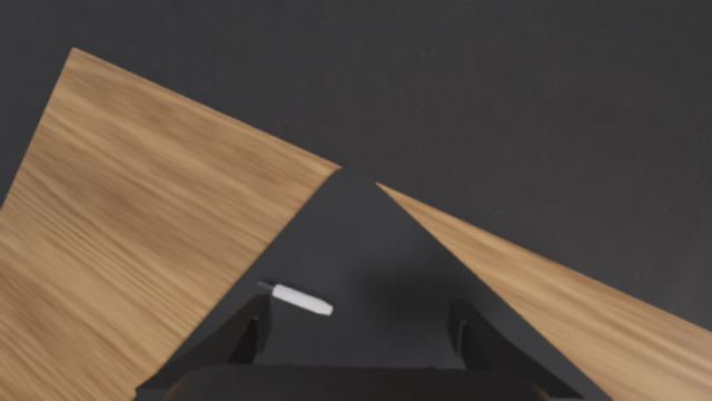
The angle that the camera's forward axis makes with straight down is 17°.
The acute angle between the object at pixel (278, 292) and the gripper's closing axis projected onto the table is 15°.
